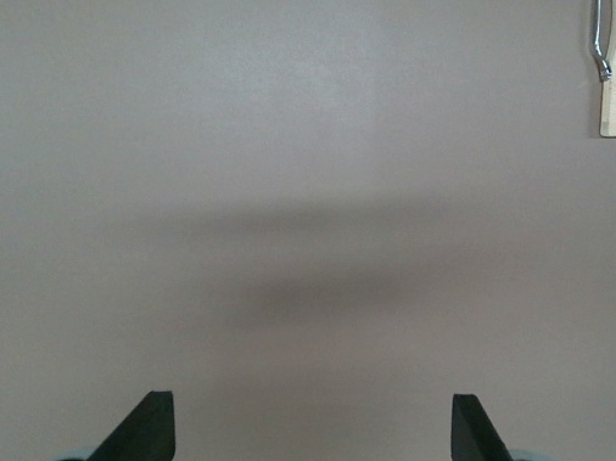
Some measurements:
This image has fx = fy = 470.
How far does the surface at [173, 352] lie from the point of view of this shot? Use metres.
roughly 0.547 m
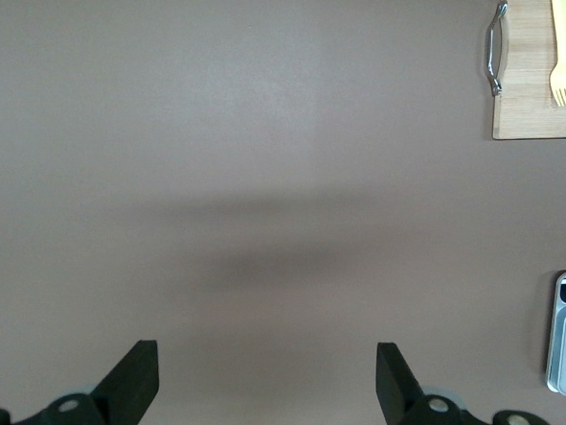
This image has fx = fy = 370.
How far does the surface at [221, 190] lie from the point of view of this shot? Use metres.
roughly 0.509 m
